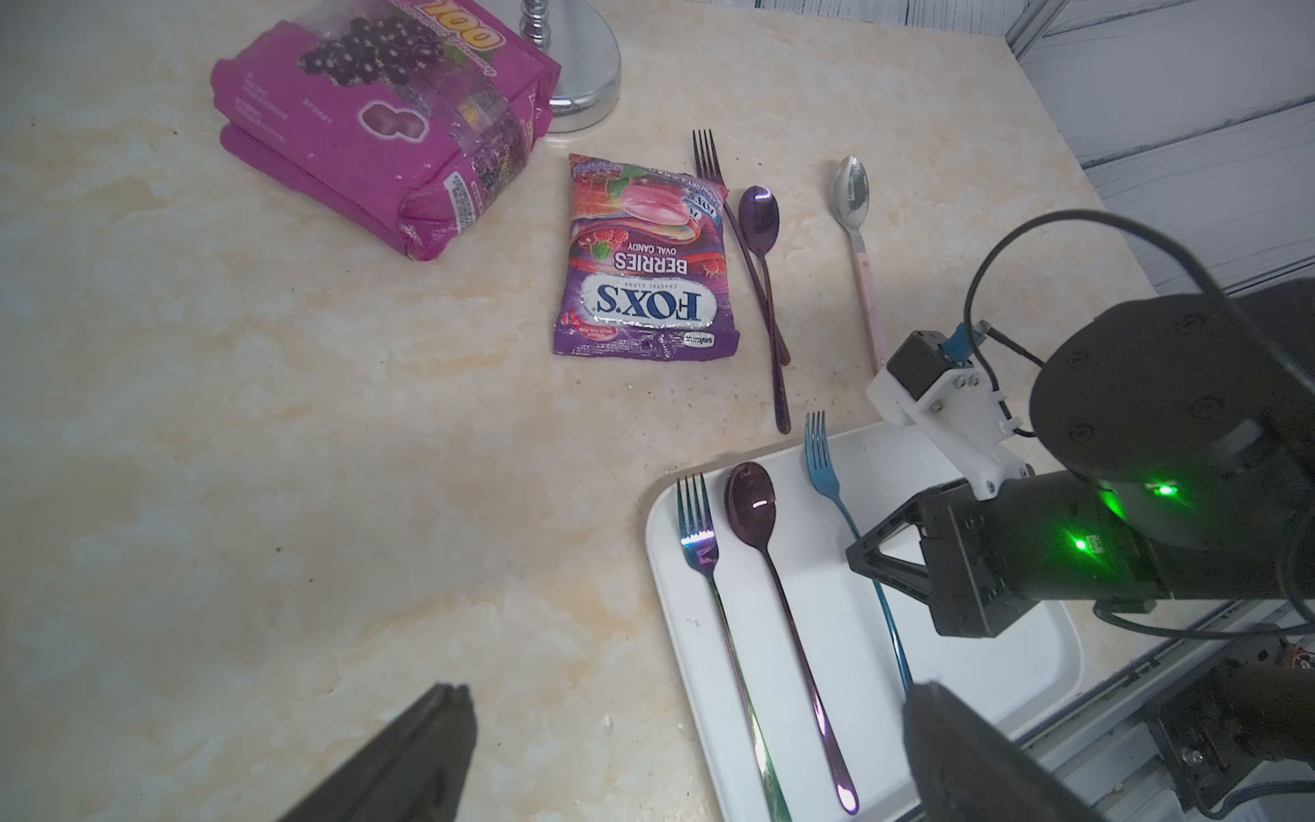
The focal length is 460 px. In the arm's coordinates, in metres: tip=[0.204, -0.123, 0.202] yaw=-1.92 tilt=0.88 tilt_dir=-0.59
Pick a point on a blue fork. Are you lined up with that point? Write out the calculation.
Blue fork: pixel (824, 466)
Where the gripper would land, going straight down: (577, 644)
Gap right in the picture ≈ 0.171 m
Gap up in the picture ≈ 0.109 m
Picture right, in the arm's axes = (cos(yaw), sin(yaw)) = (cos(-1.92), sin(-1.92)) = (-0.342, -0.940)
Picture up, in the arm's axes = (-sin(yaw), cos(yaw)) = (0.940, -0.342)
Move = gap right · picture right + gap up · picture up = 0.171 · (-0.342, -0.940) + 0.109 · (0.940, -0.342) = (0.044, -0.198) m
New position = tip + move = (0.204, -0.123) + (0.044, -0.198) = (0.248, -0.321) m
Length of the move = √(0.044² + (-0.198)²) = 0.203 m
Lined up (within 0.02 m)? 0.203 ≥ 0.02, so no
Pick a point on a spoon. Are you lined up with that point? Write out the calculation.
Spoon: pixel (750, 509)
Where the gripper would land, going straight down: (577, 644)
Gap right in the picture ≈ 0.104 m
Gap up in the picture ≈ 0.073 m
Picture right, in the arm's axes = (cos(yaw), sin(yaw)) = (cos(-1.92), sin(-1.92)) = (-0.342, -0.940)
Picture up, in the arm's axes = (-sin(yaw), cos(yaw)) = (0.940, -0.342)
Move = gap right · picture right + gap up · picture up = 0.104 · (-0.342, -0.940) + 0.073 · (0.940, -0.342) = (0.033, -0.123) m
New position = tip + move = (0.204, -0.123) + (0.033, -0.123) = (0.237, -0.246) m
Length of the move = √(0.033² + (-0.123)²) = 0.127 m
Lined up (within 0.02 m)? 0.127 ≥ 0.02, so no
